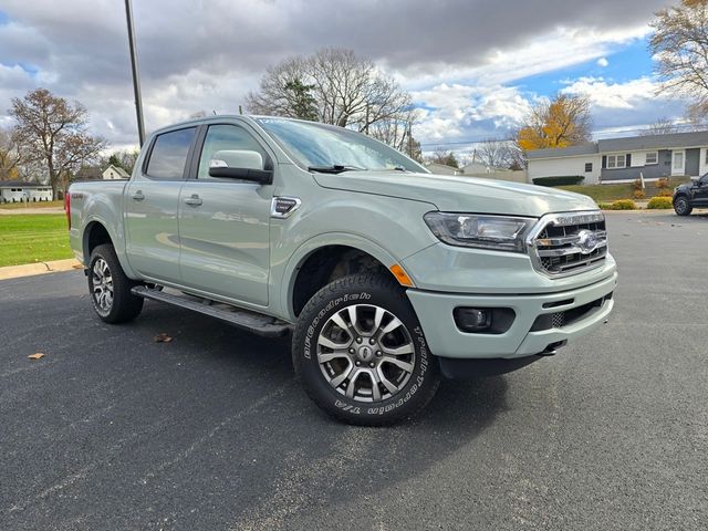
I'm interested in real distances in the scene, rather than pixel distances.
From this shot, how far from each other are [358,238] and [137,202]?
265 centimetres

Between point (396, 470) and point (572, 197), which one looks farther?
point (572, 197)

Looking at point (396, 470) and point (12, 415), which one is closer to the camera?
point (396, 470)

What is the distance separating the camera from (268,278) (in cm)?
340

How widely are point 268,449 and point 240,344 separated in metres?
1.97

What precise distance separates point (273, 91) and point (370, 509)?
4636 centimetres

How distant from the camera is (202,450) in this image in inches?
108

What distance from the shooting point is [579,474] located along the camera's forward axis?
8.05ft

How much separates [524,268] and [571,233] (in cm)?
50

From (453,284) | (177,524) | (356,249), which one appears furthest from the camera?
(356,249)

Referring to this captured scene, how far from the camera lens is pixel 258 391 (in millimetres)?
3525

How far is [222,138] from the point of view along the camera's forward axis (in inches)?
159

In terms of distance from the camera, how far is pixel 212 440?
9.31 ft

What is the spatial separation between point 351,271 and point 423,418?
3.46 feet

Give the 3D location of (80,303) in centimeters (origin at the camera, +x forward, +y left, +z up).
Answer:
(638, 341, -48)

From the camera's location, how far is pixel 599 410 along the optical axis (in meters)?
3.13

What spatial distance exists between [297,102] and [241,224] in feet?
143

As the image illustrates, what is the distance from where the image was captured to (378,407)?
292 centimetres

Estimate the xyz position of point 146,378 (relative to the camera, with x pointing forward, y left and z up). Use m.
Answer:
(3.78, 1.54, -0.84)

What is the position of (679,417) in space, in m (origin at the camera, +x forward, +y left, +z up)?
(3.00, -1.91, -0.89)

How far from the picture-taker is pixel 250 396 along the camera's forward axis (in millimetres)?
3434

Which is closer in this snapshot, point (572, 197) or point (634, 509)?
point (634, 509)

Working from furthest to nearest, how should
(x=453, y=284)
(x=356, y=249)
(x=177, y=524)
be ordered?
(x=356, y=249) > (x=453, y=284) > (x=177, y=524)
